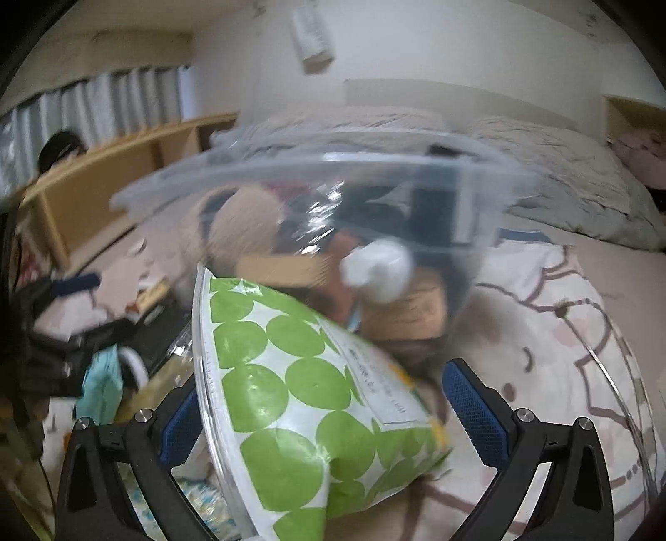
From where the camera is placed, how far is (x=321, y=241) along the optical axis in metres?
0.186

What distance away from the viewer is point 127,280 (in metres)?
0.396

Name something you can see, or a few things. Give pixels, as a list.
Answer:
- green-and-white dotted packet (308, 399)

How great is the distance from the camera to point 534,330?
24.8 centimetres

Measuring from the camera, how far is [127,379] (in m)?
0.181

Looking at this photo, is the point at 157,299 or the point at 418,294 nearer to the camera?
the point at 418,294

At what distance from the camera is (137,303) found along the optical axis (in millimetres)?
309

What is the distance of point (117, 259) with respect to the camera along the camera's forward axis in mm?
448

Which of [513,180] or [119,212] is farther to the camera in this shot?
[119,212]

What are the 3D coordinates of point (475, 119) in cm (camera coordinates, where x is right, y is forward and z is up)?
(52.9, 70.6, 62.6)

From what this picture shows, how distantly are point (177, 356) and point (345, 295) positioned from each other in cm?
15.5

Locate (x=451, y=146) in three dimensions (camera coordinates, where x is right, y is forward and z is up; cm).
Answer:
(15.3, 27.6, 18.3)

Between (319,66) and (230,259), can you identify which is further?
(319,66)

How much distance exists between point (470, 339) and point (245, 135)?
912 mm

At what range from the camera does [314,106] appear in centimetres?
79.6

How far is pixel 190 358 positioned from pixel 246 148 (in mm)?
336

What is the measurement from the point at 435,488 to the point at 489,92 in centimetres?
130.4

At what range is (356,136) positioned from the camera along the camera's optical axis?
31.9 centimetres
